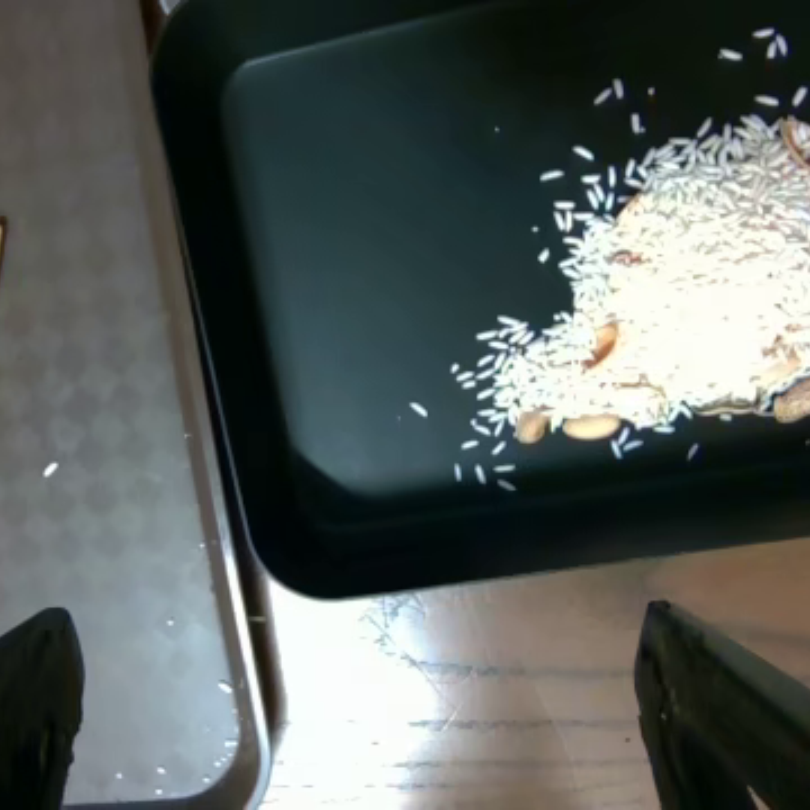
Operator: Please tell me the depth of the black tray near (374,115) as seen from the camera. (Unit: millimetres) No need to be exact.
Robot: 241 mm
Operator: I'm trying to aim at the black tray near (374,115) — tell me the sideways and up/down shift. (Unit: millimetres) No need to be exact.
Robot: right by 9 mm and up by 57 mm
